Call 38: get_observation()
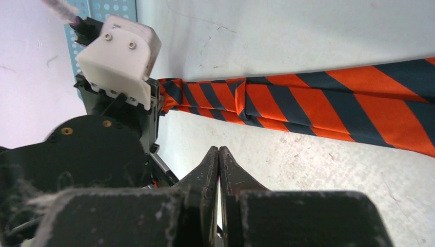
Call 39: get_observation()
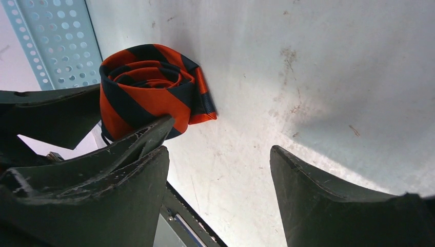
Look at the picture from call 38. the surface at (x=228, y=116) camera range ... 28.4 centimetres
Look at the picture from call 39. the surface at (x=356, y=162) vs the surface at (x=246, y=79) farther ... The surface at (x=246, y=79)
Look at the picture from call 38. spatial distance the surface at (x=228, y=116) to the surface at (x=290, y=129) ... 8.7 centimetres
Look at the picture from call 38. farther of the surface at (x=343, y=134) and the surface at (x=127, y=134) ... The surface at (x=343, y=134)
